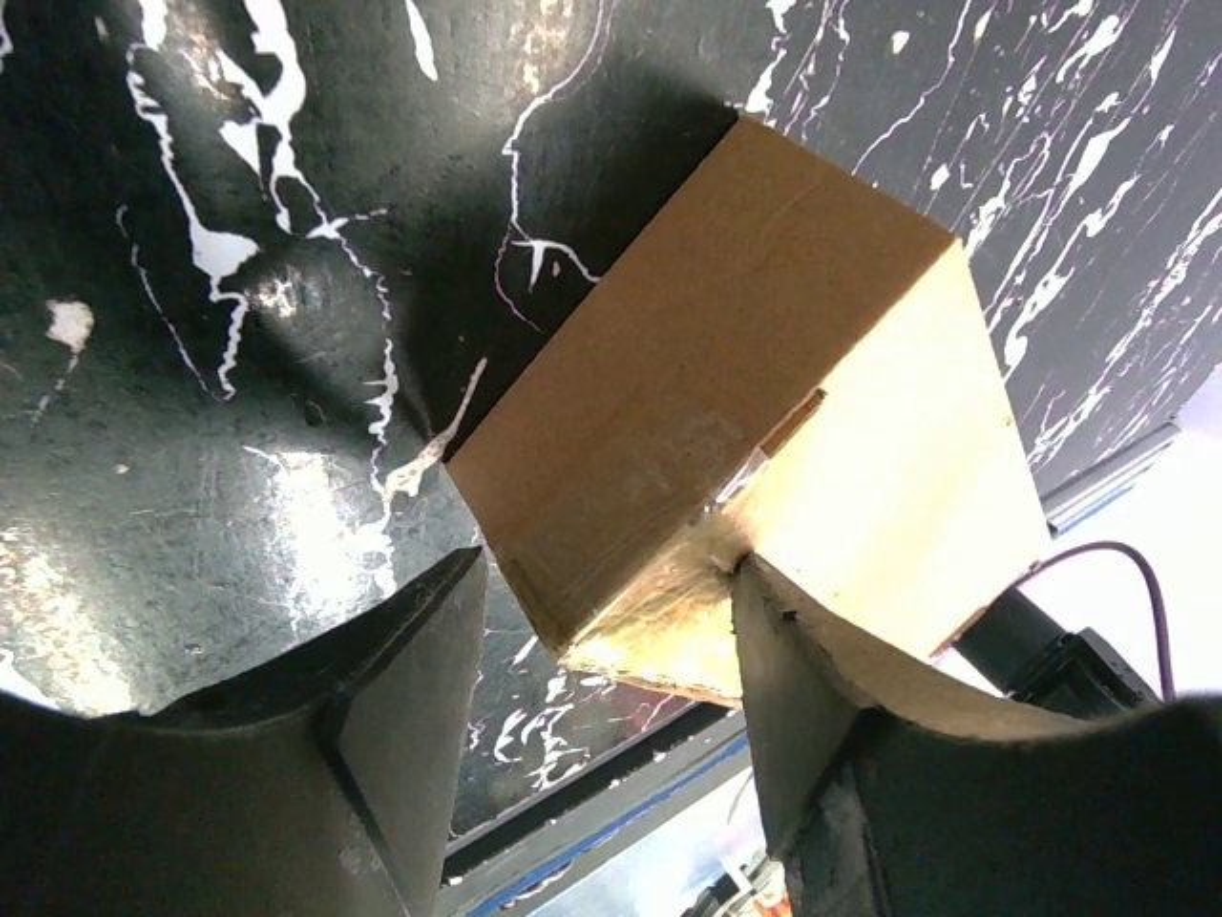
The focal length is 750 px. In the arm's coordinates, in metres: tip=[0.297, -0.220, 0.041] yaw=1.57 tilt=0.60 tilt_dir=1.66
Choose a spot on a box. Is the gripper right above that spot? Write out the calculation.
Box: pixel (774, 386)
Where the gripper would land: (604, 562)
Offset right in the image ≈ 0.023 m
Offset up in the image ≈ 0.045 m
Image right, in the arm's axes = (cos(yaw), sin(yaw)) = (cos(1.57), sin(1.57)) = (0.001, 1.000)
Image up, in the arm's axes = (-sin(yaw), cos(yaw)) = (-1.000, 0.001)
Move = offset right * image right + offset up * image up = 0.023 * (0.001, 1.000) + 0.045 * (-1.000, 0.001) = (-0.045, 0.023) m
Target = tip + move = (0.297, -0.220) + (-0.045, 0.023) = (0.252, -0.197) m
Length of the move = sqrt((-0.045)^2 + 0.023^2) = 0.051 m
Lined up (within 0.02 m)? 0.051 >= 0.02, so no
